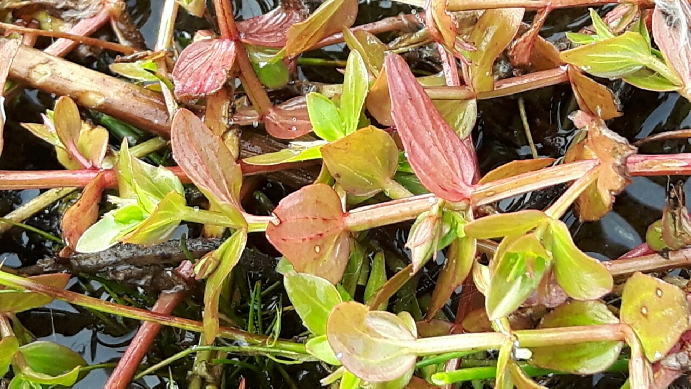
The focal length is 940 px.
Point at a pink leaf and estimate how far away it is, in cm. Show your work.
Position in the image: (427, 135)
Endpoints: (386, 56), (461, 199)
Size in pixels = sqrt((461 - 386)^2 + (199 - 56)^2) = 161 px
Real size ≈ 1.9 cm
Depth = focal length * real size / size in pixels = 940 * 1.9 / 161 = 11.1 cm
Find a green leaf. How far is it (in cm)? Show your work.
Position in the image: (218, 278)
Endpoints: (204, 343), (236, 229)
Size in pixels = sqrt((236 - 204)^2 + (343 - 229)^2) = 118 px
Real size ≈ 1.5 cm
Depth = focal length * real size / size in pixels = 940 * 1.5 / 118 = 11.9 cm
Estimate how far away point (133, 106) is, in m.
0.152
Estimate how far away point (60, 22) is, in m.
0.165
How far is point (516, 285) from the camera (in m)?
0.111
